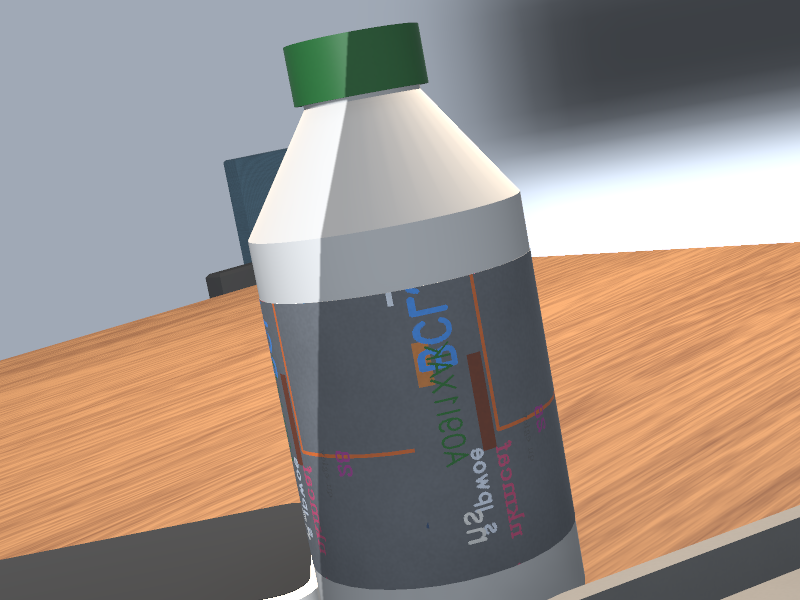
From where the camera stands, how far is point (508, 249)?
262mm

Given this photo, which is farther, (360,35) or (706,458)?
(706,458)

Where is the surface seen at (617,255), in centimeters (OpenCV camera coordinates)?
(13.3, -2.7, 76.6)

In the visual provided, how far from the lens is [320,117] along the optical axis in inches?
10.39

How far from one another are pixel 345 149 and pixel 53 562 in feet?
0.524

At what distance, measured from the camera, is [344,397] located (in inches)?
10.11

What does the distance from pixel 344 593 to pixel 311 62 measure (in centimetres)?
11.4

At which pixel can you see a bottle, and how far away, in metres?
[409,341], 0.252 metres

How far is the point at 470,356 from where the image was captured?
0.836 feet

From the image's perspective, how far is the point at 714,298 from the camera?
580 millimetres

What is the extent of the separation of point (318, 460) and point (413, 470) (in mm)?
22

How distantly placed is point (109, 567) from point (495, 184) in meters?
0.152

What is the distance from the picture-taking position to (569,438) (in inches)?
15.76

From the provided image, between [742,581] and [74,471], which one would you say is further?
[74,471]

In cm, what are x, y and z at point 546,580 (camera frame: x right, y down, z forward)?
(3.1, 6.0, 26.8)

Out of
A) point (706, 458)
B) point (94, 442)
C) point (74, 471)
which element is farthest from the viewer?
point (94, 442)

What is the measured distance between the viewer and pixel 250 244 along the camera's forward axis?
0.270 meters

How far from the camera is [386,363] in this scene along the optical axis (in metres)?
0.253
